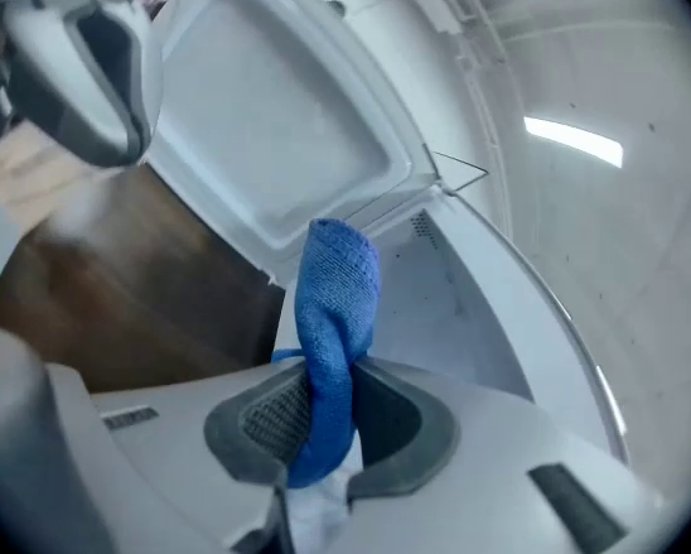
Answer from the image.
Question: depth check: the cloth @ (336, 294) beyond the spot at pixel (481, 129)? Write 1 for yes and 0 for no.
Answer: 0

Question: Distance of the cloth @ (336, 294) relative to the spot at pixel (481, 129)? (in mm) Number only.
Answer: 3876

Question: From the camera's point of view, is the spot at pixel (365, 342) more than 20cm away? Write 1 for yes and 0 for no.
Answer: 0

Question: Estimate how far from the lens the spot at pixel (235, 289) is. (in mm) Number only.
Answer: 213

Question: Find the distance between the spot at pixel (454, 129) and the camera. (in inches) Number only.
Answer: 94.4

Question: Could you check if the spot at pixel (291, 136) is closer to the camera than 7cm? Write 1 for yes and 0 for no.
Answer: 0

